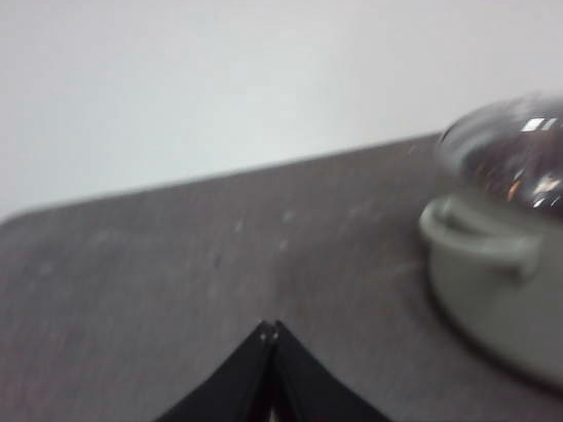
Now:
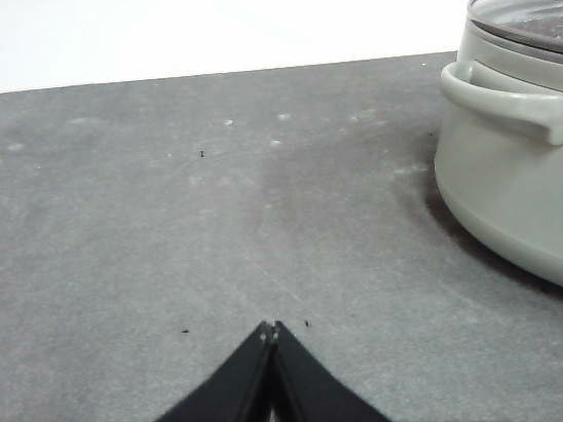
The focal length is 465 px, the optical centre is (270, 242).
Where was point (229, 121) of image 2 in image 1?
[239, 226]
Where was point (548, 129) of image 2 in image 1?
[519, 265]
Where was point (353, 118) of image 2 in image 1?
[352, 214]
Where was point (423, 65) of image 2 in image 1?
[411, 150]
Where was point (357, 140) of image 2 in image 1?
[357, 238]
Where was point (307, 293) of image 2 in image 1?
hidden
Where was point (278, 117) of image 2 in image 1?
[284, 218]
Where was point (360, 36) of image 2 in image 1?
[350, 129]
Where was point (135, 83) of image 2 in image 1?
[149, 190]
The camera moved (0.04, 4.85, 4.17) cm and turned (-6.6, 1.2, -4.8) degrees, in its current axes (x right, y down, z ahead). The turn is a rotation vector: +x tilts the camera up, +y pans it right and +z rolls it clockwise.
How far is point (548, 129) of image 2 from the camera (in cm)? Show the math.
In image 1: (519, 265)
Lens distortion: small
With the camera's turn undone = (519, 265) rotated by (6.6, -1.2, 4.8) degrees = (506, 232)
Parallax in y = 232 - 129 = 103 px
Pixels from centre = 232 - 242 = -10 px
Depth = (focal length × move down - pixels from centre × move ahead) / parallax = (465 × 4.85 - (-10) × 4.17) / 103 = (2255.25 - (-41.7)) / 103 = 2296.95 / 103 = 22.3 cm
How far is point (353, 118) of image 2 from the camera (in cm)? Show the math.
In image 1: (352, 214)
Lens distortion: small
With the camera's turn undone = (352, 214) rotated by (6.6, -1.2, 4.8) degrees = (347, 167)
Parallax in y = 167 - 118 = 49 px
Pixels from centre = 167 - 242 = -75 px
Depth = (focal length × move down - pixels from centre × move ahead) / parallax = (465 × 4.85 - (-75) × 4.17) / 49 = (2255.25 - (-312.75)) / 49 = 2568 / 49 = 52.4 cm
